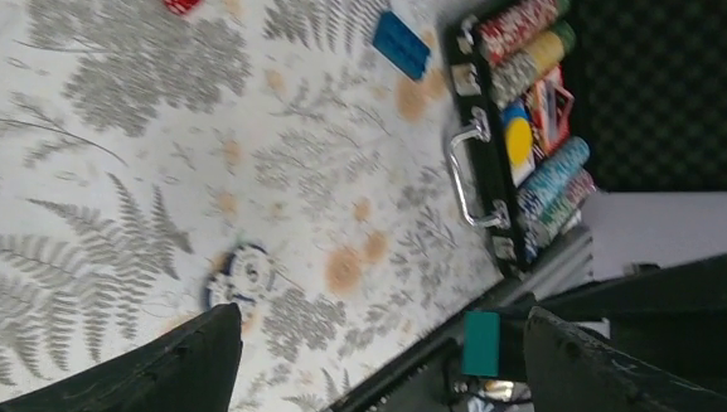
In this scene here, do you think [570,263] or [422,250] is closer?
[422,250]

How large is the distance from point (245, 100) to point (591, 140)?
0.50 metres

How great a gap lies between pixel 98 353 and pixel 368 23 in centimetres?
31.9

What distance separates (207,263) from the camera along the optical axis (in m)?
0.36

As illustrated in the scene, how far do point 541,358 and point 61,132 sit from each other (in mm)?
278

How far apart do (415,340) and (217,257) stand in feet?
0.82

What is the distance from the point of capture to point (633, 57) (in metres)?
0.63

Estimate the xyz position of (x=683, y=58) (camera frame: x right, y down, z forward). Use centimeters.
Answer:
(35.8, -16.4, 59.9)

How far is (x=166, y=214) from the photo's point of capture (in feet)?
1.12

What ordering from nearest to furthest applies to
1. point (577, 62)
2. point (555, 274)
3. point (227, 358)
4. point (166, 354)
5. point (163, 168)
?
point (166, 354), point (227, 358), point (163, 168), point (577, 62), point (555, 274)

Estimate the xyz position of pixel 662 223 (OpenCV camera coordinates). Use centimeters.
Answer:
(44.0, 2.6, 77.6)

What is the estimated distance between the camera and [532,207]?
0.60 meters

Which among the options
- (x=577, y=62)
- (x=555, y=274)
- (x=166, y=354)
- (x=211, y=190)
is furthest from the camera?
(x=555, y=274)

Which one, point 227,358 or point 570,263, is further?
point 570,263

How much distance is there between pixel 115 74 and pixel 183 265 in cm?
12.0

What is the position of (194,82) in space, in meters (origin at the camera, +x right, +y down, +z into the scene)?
(-0.105, -0.077, 0.351)

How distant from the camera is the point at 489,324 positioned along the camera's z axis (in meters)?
0.25

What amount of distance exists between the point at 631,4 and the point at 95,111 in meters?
0.56

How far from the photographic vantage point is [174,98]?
34.2 centimetres

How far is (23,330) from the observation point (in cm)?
28.9

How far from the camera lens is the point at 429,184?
535mm

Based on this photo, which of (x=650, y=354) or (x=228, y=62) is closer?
(x=650, y=354)

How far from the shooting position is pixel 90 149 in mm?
309
